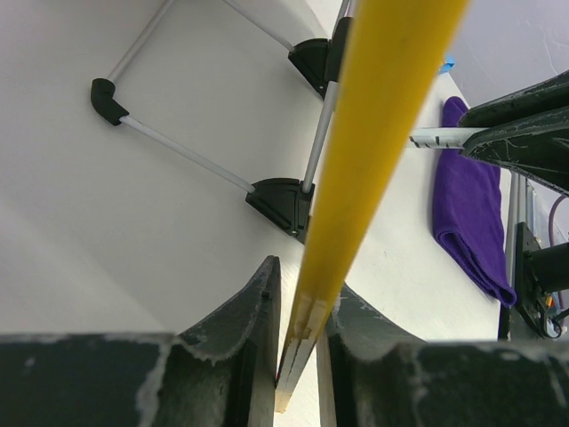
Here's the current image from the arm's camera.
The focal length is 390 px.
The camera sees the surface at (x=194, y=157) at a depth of 0.229 meters.
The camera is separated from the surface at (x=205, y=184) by 0.232 meters.
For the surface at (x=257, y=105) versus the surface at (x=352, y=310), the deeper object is the surface at (x=257, y=105).
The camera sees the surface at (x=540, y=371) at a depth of 0.030 meters.
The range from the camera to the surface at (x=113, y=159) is 0.199 meters.
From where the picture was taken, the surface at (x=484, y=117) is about 0.183 meters away.
